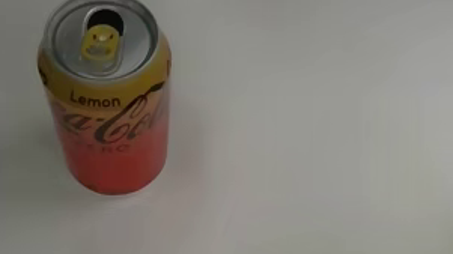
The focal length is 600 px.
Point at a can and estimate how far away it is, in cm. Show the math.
Pixel: (107, 95)
Edge pixels: (47, 93), (169, 93)
Span in pixels = 169 - 47 = 122 px
Actual span ≈ 5.9 cm
Distance = focal length × actual span / span in pixels = 600 × 5.9 / 122 = 29.0 cm
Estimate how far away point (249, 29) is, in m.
0.442
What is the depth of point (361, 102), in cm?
42.5
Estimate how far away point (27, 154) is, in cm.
37.7
